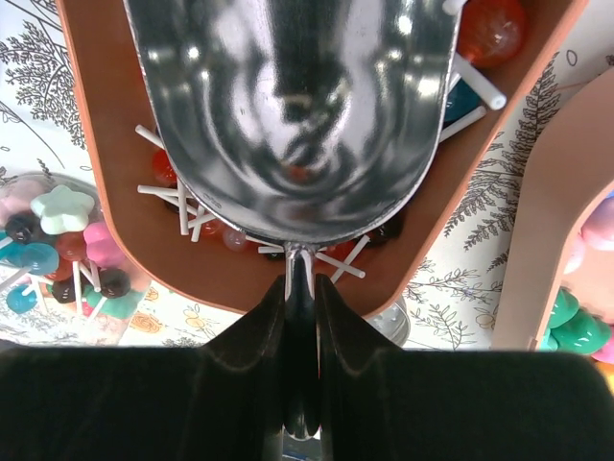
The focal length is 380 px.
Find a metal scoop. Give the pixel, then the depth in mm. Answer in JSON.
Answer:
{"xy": [288, 106], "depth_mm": 97}

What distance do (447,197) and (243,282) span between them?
93 millimetres

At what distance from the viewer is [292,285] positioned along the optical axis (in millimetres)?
117

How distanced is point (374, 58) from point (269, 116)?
30mm

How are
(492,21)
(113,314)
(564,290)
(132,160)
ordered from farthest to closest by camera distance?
(113,314), (564,290), (132,160), (492,21)

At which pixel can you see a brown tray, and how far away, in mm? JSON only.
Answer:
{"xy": [125, 240], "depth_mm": 132}

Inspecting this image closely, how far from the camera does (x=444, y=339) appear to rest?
8.54 inches

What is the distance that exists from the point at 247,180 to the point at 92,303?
0.126m

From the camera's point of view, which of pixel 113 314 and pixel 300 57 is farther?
pixel 113 314

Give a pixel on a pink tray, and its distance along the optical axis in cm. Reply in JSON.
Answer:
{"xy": [556, 221], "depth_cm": 10.2}

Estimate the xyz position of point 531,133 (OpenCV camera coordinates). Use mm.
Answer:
(75, -34, 126)

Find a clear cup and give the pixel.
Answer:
(58, 250)

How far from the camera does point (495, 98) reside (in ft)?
0.280

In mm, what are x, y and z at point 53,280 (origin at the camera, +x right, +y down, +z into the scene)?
(-120, 22, 176)

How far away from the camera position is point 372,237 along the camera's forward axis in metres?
0.150

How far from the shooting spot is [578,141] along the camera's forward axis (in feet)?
0.321

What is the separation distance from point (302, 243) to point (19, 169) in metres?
0.152

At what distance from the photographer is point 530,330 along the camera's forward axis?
13.1 centimetres

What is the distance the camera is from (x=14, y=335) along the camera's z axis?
31.1 centimetres

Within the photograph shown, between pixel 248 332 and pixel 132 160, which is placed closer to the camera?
pixel 248 332

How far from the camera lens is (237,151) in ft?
0.337
